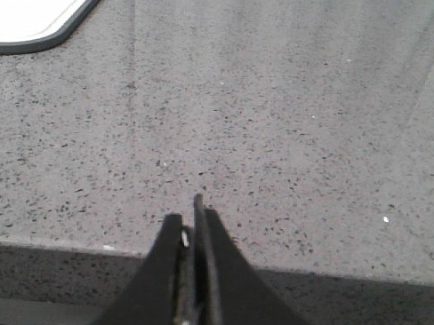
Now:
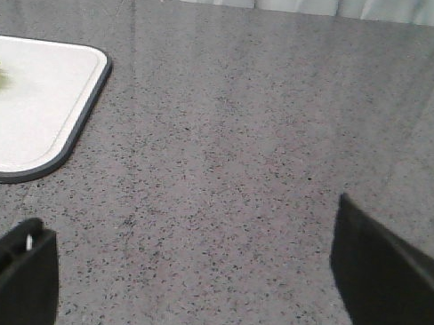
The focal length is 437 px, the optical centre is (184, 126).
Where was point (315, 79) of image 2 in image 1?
[323, 2]
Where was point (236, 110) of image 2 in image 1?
[243, 18]
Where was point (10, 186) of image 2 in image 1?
[1, 56]
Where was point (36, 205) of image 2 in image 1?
[30, 70]
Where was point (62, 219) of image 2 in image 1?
[58, 82]
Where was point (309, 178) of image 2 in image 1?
[325, 65]
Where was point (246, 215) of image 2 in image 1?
[260, 86]
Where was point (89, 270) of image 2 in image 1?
[88, 116]
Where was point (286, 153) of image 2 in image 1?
[299, 47]
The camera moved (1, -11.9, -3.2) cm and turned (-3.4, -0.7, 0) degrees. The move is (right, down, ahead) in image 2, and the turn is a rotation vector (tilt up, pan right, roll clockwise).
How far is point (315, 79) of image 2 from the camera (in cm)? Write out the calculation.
Same point in image 1: (323, 2)
Lens distortion: small
With the camera's turn undone = (323, 2) rotated by (3.4, 0.7, 0) degrees = (332, -27)
Disparity in y = -27 - 79 = -106 px
Pixels from centre = -27 - 126 = -153 px
Depth = (focal length * move down - pixels from centre * move ahead) / disparity = (437 * (-11.9) - (-153) * (-3.2)) / (-106) = (-5200.3 - 489.6) / (-106) = -5689.9 / (-106) = 53.7 cm
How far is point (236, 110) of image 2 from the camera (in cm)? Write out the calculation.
Same point in image 1: (243, 18)
Lens distortion: small
With the camera's turn undone = (243, 18) rotated by (3.4, 0.7, 0) degrees = (249, -10)
Disparity in y = -10 - 110 = -120 px
Pixels from centre = -10 - 126 = -136 px
Depth = (focal length * move down - pixels from centre * move ahead) / disparity = (437 * (-11.9) - (-136) * (-3.2)) / (-120) = (-5200.3 - 435.2) / (-120) = -5635.5 / (-120) = 47.0 cm
